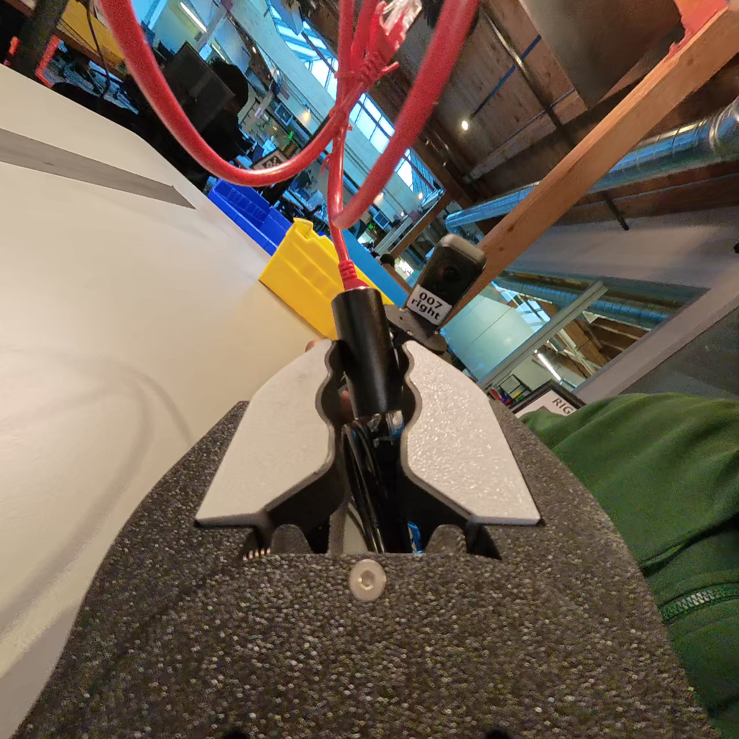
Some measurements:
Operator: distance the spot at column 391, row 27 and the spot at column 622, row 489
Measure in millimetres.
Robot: roughly 394 mm
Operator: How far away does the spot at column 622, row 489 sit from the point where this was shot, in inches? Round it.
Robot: 12 in from the camera.
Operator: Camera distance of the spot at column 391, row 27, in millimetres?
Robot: I'd estimate 102 mm.
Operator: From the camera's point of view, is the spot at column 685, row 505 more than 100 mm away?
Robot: yes
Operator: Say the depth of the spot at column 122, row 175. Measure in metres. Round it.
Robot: 0.37 m.
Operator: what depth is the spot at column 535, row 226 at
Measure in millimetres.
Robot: The camera is 1674 mm from the spot at column 535, row 226.
